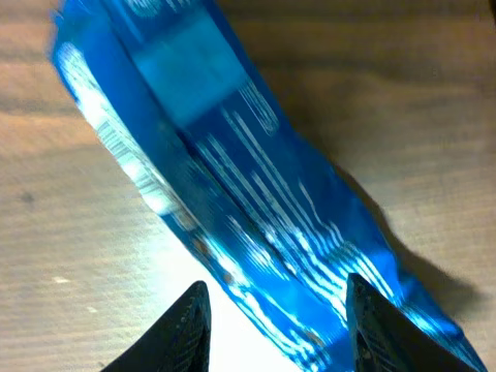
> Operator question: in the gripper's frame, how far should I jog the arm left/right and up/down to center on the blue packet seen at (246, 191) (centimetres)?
Go 0.7 cm to the left and 2.7 cm up.
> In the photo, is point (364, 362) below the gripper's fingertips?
Yes.
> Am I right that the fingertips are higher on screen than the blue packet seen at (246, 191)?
No.
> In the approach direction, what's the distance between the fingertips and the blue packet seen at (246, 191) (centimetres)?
Around 1.9 cm to go.
